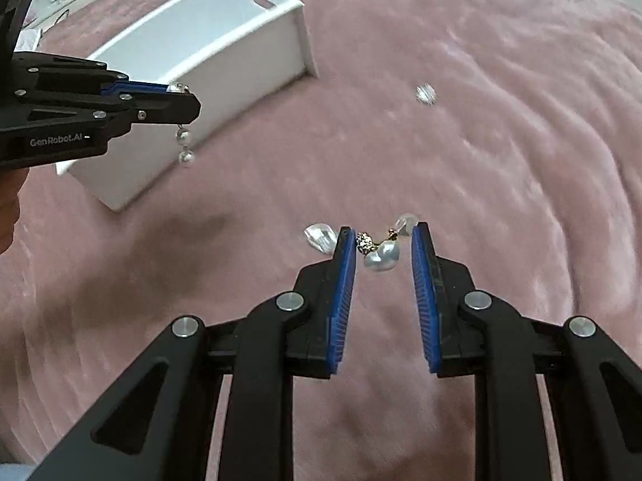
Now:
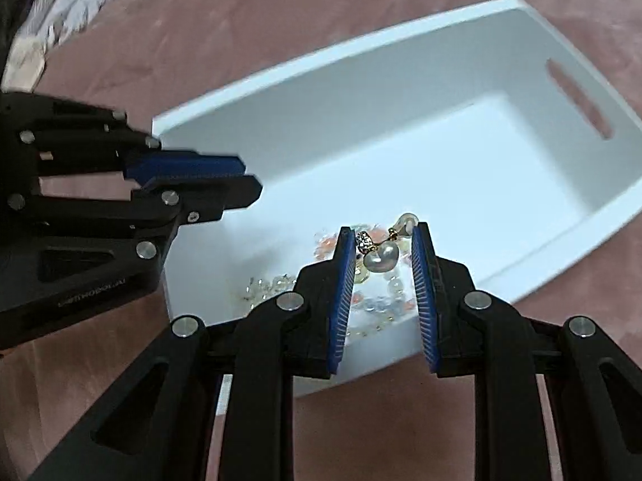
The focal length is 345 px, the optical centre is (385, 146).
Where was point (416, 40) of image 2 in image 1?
[171, 8]
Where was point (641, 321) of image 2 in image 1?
[347, 111]
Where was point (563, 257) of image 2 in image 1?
[209, 50]
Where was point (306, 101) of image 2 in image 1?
[125, 56]
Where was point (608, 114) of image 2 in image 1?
out of view
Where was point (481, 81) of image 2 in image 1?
[229, 25]
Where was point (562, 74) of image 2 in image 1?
out of view
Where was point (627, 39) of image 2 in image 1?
out of view
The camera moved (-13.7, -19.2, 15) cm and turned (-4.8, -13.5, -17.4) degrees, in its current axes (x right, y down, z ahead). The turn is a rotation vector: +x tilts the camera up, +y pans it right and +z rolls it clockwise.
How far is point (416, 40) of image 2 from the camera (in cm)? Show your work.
Match in image 1: (171, 8)
Lens distortion: too large to triangulate
Estimated depth ≈ 22.4 cm
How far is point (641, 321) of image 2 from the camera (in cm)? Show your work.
Match in image 1: (347, 111)
Lens distortion: too large to triangulate
Estimated depth ≈ 18.1 cm
